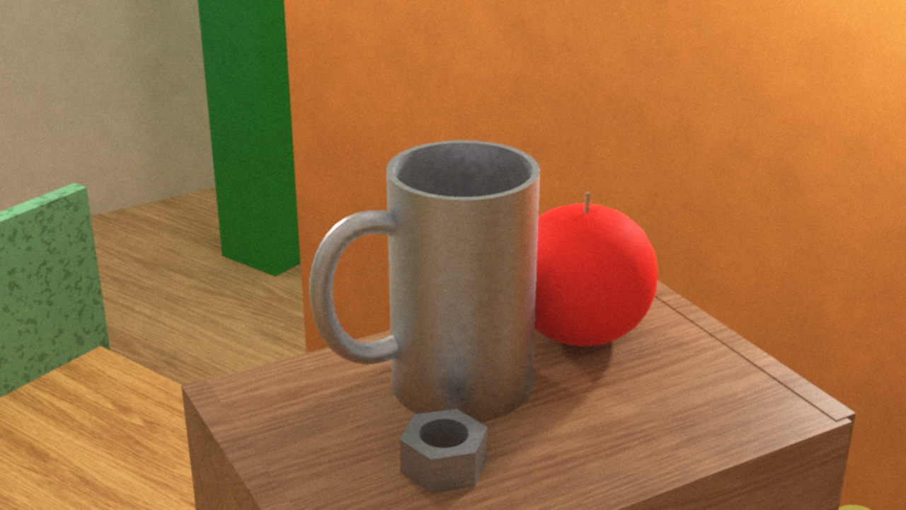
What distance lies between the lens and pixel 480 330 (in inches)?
20.32

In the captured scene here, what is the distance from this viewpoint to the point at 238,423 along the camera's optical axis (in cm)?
53.6

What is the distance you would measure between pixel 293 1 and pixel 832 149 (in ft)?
2.221

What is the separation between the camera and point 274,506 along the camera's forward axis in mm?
484

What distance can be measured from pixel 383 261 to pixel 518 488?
1058 millimetres

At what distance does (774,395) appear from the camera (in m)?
0.556

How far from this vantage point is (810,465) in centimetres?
53.5

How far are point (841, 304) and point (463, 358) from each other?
755 mm

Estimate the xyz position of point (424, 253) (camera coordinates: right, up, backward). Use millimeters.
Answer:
(-12, 0, -504)

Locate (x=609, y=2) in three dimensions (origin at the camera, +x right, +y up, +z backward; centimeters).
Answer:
(15.5, 25.0, -121.1)

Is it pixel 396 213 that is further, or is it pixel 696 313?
pixel 696 313

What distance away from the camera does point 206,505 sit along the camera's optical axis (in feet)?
1.874

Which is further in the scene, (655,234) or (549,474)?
(655,234)

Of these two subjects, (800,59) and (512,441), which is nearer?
(512,441)

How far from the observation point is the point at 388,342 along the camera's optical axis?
539 millimetres

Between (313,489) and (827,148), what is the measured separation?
2.546 ft

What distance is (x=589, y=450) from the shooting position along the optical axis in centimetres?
51.8
